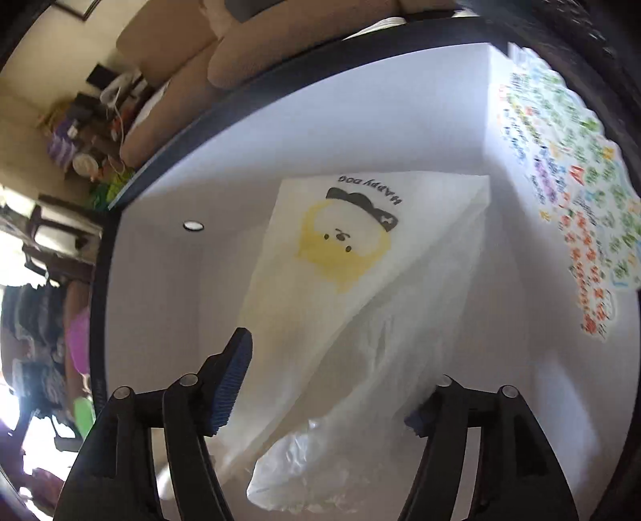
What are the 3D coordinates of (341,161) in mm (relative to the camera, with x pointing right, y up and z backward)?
(22, 80, -177)

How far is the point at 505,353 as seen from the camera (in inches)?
5.62

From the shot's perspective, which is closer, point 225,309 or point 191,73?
point 225,309

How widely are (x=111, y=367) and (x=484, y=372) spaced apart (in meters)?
0.322

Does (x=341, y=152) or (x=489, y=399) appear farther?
(x=341, y=152)

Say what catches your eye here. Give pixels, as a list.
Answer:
- white plastic bag (360, 280)
- black box (168, 160)

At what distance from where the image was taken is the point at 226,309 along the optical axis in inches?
9.92

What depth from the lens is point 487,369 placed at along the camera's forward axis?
5.75 inches

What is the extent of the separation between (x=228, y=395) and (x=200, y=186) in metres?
0.171

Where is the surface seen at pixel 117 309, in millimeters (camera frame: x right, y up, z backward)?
(-187, -41, -179)

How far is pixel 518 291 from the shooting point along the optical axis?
149mm

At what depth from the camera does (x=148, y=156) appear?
83.5 centimetres

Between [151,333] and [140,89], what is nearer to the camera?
[151,333]

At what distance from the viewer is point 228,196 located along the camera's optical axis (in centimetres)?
20.6

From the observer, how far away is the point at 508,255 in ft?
0.517

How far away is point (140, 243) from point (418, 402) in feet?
0.887

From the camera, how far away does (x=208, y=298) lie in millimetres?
269

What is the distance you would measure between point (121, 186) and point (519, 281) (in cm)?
163.9
